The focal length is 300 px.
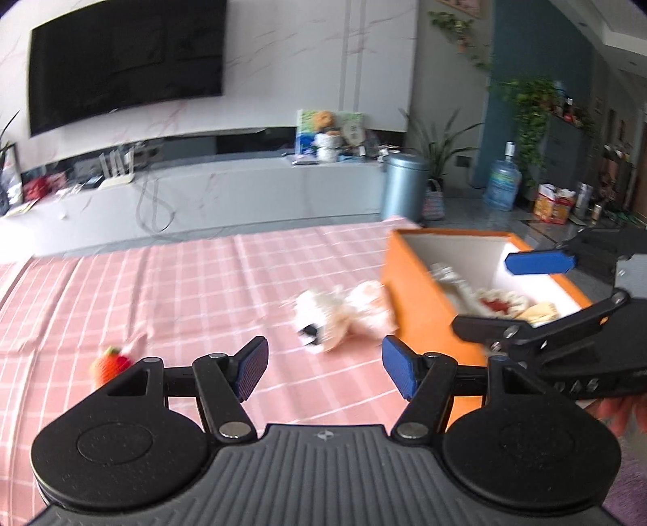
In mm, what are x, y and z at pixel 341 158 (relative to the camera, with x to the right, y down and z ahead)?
(97, -645, 1645)

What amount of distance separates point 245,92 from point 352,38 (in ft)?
2.369

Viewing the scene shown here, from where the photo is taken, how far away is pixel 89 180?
1.266m

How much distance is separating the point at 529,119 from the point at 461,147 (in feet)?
2.523

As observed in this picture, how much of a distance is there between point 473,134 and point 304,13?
1560mm

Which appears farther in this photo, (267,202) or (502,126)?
(502,126)

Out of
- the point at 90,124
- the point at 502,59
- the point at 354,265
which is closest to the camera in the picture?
the point at 354,265

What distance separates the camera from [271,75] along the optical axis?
1.389 metres

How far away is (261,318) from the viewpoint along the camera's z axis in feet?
1.248

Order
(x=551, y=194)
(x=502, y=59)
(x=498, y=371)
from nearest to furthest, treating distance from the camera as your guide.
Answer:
(x=498, y=371) < (x=502, y=59) < (x=551, y=194)

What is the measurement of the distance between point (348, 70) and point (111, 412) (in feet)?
6.245

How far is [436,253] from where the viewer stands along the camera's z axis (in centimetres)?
39.1

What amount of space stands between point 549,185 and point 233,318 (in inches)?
111.31

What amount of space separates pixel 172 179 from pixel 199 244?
3.279 ft

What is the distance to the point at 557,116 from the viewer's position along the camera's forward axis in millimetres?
1771

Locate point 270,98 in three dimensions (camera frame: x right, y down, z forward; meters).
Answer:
(-0.305, -0.961, 1.464)

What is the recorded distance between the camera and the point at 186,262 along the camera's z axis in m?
0.480

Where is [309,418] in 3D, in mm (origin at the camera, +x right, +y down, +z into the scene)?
(-15, 141, 263)

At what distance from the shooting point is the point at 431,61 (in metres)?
1.602

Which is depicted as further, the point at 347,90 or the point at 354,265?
the point at 347,90

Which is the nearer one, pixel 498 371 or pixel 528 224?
pixel 498 371

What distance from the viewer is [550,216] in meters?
2.034

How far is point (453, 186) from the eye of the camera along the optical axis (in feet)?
7.234
